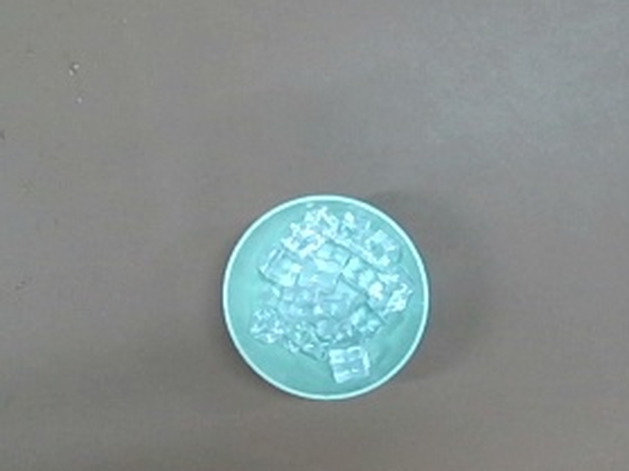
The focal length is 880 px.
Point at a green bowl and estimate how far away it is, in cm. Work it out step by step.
Location: (242, 305)
Opposite edges: (224, 298), (429, 298)
Size in pixels = 429 - 224 = 205 px
Physical size ~ 13.5 cm
Depth = focal length * physical size / size in pixels = 880 * 13.5 / 205 = 58.0 cm
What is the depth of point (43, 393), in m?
0.631
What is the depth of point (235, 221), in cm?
60.8
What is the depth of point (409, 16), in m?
0.582
